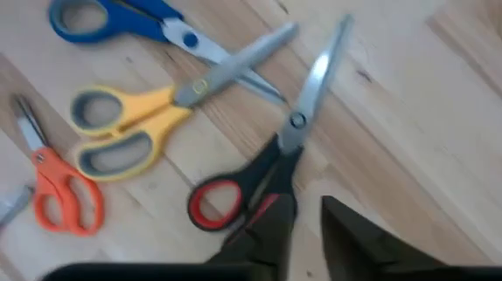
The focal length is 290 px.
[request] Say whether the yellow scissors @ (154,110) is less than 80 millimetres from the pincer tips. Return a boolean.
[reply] false
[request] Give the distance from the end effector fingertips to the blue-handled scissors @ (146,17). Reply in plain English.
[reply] The gap between the jaw tips and the blue-handled scissors @ (146,17) is about 18.8 centimetres.
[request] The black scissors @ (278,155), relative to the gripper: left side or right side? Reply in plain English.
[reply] The side of the gripper that the black scissors @ (278,155) is on is the left.
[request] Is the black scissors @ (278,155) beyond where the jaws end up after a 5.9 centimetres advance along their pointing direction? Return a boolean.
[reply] true
